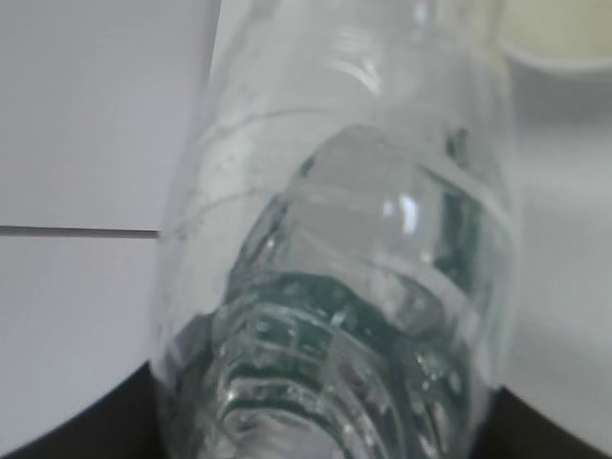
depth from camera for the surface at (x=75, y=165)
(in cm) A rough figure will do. 38
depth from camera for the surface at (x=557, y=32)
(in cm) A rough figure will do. 23
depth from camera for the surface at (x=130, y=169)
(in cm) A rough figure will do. 41
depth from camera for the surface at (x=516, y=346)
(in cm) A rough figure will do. 23
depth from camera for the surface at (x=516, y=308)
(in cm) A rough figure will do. 24
